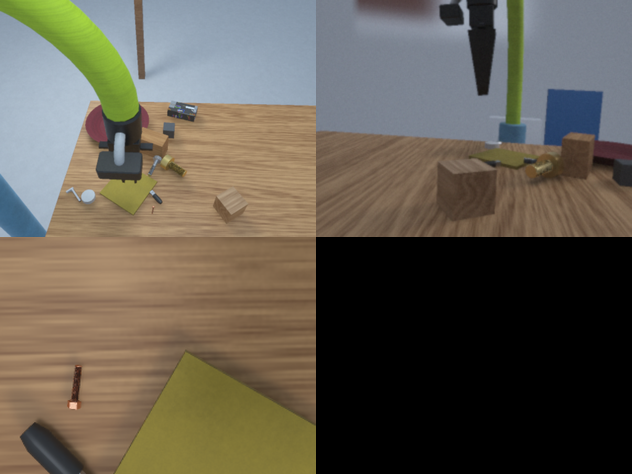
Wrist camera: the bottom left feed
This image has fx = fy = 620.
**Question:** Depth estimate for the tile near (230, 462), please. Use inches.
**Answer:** It's roughly 9.7 in from the lens.

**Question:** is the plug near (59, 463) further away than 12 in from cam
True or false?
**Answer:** False

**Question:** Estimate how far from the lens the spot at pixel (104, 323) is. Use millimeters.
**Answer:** I'd say 245 mm.

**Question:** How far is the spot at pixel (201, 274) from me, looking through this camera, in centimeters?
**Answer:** Roughly 24.1 cm.

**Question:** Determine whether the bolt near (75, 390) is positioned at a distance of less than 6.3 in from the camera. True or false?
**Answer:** False

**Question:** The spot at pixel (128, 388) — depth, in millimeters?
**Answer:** About 249 mm.

